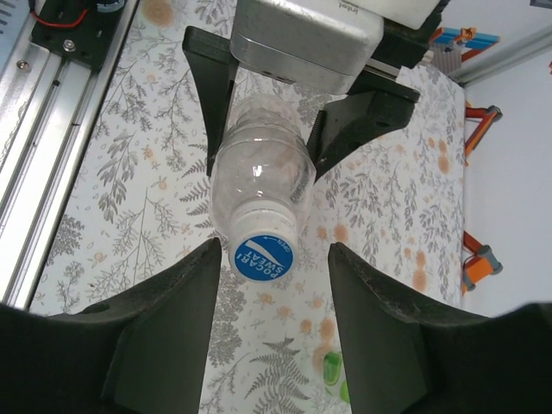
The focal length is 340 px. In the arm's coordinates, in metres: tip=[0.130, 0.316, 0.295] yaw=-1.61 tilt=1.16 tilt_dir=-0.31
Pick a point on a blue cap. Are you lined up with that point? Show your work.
Blue cap: at (263, 257)
Going straight down, the gripper lands at: (273, 249)
Offset right in the picture: about -0.008 m
Offset up in the picture: about -0.004 m
Picture right, in the arm's axes = (cos(yaw), sin(yaw)) = (cos(-1.61), sin(-1.61)) = (-0.039, -0.999)
Picture up, in the arm's axes = (-sin(yaw), cos(yaw)) = (0.999, -0.039)
Move = offset right * picture right + offset up * picture up = -0.008 * (-0.039, -0.999) + (-0.004) * (0.999, -0.039) = (-0.004, 0.008) m
Target = tip + move = (0.130, 0.316) + (-0.004, 0.008) = (0.126, 0.324) m
Distance to move = sqrt((-0.004)^2 + 0.008^2) = 0.009 m
Lined up (within 0.02 m)? 0.009 < 0.02, so yes
